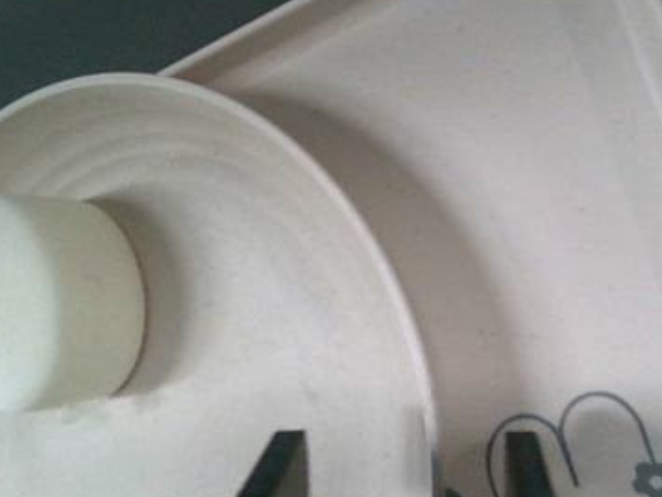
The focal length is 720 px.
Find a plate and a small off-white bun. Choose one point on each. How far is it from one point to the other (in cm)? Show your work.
Plate: pixel (280, 327), depth ≈ 20.0 cm
Small off-white bun: pixel (37, 285), depth ≈ 18.3 cm
Difference across the image ≈ 6.0 cm
Depth difference = 20.0 − 18.3 = 1.7 cm
Straight-line distance = √(difference across the image² + depth difference²) = √(6.0² + 1.7²) = 6.2 cm
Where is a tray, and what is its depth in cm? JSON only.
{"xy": [490, 85], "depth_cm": 18.2}
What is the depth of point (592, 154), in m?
0.171
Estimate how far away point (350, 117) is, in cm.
19.6
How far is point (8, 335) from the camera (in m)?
0.183
